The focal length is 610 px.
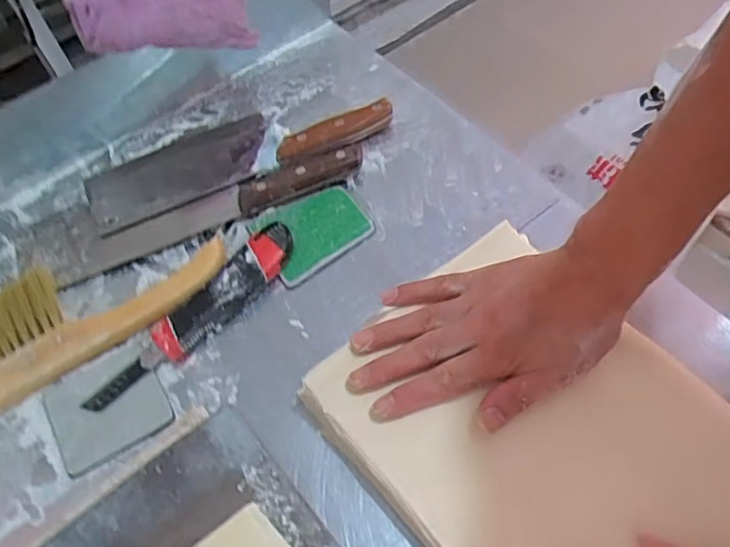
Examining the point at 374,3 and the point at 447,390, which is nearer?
the point at 447,390

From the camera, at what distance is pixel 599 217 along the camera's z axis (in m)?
0.43

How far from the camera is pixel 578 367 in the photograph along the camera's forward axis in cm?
41.7

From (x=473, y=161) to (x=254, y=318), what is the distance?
0.862 ft

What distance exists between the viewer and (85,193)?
584 mm

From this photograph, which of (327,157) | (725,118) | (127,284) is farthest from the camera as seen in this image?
(327,157)

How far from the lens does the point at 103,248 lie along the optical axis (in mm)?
547

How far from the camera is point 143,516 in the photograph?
0.39 m

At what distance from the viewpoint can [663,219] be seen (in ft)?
1.32

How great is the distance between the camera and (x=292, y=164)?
1.919 ft

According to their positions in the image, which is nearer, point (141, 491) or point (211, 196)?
point (141, 491)

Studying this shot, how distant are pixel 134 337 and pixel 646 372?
40.6cm

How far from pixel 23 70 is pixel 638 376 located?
177.0 cm

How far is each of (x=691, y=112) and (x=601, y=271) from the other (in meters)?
0.12

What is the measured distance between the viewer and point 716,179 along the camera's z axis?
394mm

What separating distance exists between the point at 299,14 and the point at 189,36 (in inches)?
7.55

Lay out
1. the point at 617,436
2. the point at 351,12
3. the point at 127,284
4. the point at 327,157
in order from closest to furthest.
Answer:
the point at 617,436 < the point at 127,284 < the point at 327,157 < the point at 351,12

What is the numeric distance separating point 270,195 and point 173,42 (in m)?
0.17

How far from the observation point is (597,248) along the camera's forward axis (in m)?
0.43

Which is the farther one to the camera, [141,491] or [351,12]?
[351,12]

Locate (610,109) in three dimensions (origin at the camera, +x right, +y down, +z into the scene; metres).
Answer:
(0.609, -0.407, 1.508)

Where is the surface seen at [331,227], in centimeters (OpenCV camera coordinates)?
(-3.0, -4.2, 55.5)

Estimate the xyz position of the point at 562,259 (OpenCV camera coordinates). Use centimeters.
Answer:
(14.4, -1.0, 44.5)
